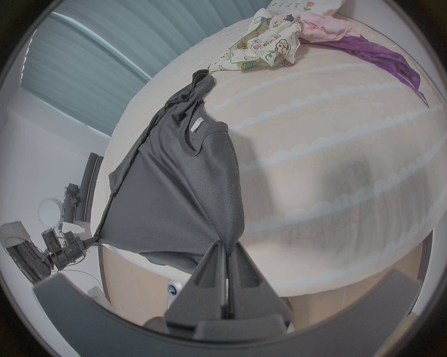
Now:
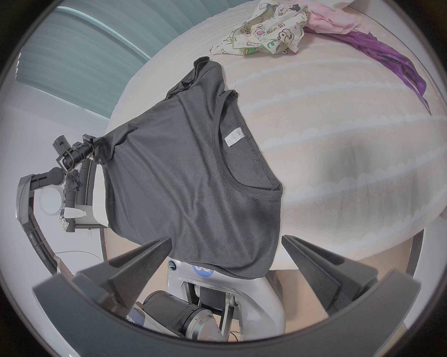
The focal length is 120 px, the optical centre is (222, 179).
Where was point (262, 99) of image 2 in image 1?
[265, 111]
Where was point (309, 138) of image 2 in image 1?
[319, 148]
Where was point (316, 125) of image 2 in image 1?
[325, 134]
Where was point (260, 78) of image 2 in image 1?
[260, 90]
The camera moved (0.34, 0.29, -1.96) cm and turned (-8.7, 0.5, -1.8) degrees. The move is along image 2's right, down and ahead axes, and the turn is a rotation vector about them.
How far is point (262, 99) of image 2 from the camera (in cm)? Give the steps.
Same point in image 1: (265, 111)
Lens distortion: too large to triangulate
Depth by eye ≈ 17.6 cm
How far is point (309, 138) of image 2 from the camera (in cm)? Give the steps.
Same point in image 1: (319, 148)
Lens distortion: too large to triangulate
Depth by eye ≈ 13.7 cm
